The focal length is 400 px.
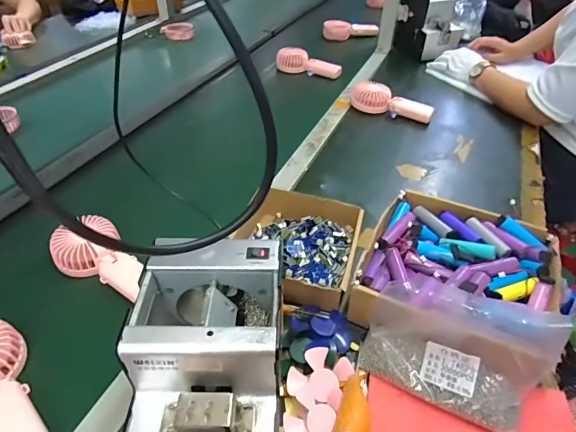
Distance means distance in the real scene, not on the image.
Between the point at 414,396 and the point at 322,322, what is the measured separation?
12.5 centimetres

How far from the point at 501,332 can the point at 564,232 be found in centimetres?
71.4

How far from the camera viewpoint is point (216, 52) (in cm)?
145.2

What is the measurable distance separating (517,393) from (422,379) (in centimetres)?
8.9

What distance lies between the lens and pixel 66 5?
134.6 cm

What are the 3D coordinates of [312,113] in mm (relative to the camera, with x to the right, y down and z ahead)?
(73, -301, 1178)

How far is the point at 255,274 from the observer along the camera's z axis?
377 mm

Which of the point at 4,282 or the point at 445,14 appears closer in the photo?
the point at 4,282

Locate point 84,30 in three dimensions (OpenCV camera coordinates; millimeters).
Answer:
(-632, -576, 1254)

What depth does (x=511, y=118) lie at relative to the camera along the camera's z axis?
862 mm

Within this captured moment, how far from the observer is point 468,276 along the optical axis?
461 mm

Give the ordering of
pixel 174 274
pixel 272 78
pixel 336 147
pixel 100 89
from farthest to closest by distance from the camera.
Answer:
pixel 272 78 → pixel 100 89 → pixel 336 147 → pixel 174 274

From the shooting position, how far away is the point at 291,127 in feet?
3.927

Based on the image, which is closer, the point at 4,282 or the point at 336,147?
the point at 4,282

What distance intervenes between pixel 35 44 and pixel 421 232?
120.4cm

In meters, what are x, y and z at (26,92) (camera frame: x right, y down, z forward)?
(-0.581, -0.274, 0.895)

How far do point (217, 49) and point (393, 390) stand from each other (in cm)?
135.2

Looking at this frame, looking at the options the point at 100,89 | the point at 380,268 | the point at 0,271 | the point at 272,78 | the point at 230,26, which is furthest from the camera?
the point at 272,78

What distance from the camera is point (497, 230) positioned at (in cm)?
52.3

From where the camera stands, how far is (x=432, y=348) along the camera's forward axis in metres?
0.411

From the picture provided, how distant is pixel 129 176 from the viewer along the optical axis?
0.816m

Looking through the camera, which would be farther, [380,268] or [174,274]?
[380,268]

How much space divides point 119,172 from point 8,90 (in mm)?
345
